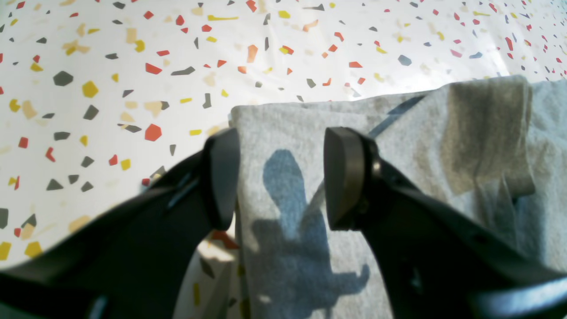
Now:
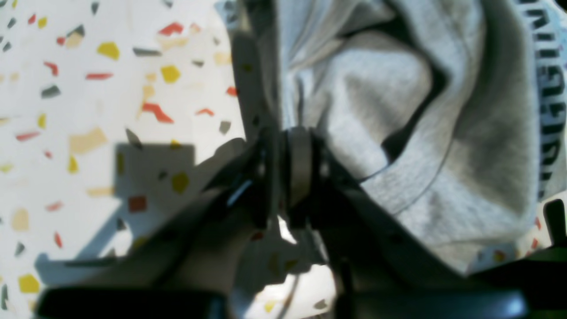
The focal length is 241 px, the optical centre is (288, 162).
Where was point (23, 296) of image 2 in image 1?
out of view
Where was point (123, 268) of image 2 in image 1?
on the gripper
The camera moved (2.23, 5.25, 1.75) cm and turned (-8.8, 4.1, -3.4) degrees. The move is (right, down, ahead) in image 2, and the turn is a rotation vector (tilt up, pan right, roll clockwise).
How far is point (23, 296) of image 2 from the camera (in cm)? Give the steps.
Match in image 1: out of view, so can't triangulate
Depth: about 12.6 cm
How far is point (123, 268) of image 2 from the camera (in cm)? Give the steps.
Match in image 1: it moves with the camera, so can't triangulate
Depth: about 5.2 cm
